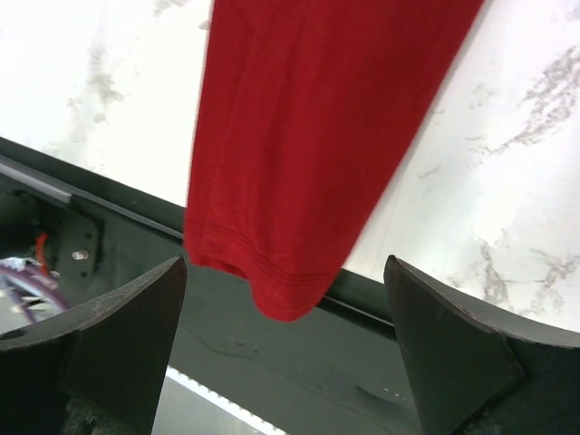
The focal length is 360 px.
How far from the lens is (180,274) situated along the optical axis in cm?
14.4

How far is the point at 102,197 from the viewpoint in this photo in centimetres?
32.9

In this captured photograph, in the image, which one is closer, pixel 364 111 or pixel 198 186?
pixel 364 111

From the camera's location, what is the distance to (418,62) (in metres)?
0.204

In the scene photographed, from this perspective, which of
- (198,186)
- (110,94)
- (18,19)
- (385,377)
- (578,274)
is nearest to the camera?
(578,274)

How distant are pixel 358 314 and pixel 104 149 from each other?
0.259 m

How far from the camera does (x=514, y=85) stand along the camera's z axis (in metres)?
0.194

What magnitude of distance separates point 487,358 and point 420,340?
38mm

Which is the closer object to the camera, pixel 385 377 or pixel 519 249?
pixel 519 249

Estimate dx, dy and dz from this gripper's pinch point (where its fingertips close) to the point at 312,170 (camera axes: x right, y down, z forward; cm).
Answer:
(1.7, -5.1, 7.8)

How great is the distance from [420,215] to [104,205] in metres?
0.275

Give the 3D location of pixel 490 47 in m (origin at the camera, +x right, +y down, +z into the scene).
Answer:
(0.113, -0.095, 0.195)

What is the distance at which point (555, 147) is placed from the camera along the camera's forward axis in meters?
0.191

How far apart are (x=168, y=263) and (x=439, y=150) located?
0.551ft

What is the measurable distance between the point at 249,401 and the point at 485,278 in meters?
0.206

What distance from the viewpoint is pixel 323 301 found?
26.0 cm

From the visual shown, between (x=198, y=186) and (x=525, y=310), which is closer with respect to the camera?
(x=525, y=310)

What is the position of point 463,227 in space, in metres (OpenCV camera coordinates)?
(0.107, 0.005, 0.215)

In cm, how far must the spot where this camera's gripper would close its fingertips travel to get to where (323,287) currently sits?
10.0

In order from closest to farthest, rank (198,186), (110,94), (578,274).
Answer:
1. (578,274)
2. (198,186)
3. (110,94)

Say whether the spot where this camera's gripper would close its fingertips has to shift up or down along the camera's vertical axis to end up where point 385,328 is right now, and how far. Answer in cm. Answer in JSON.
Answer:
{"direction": "down", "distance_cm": 5.5}

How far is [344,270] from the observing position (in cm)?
25.0

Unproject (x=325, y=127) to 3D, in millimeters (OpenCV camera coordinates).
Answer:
(23, -57, 221)

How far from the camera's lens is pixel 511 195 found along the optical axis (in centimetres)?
20.3

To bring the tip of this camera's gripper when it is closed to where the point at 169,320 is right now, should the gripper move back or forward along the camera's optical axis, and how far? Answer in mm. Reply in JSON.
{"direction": "back", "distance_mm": 19}

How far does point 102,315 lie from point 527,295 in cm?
22.5

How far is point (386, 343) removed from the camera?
0.243 m
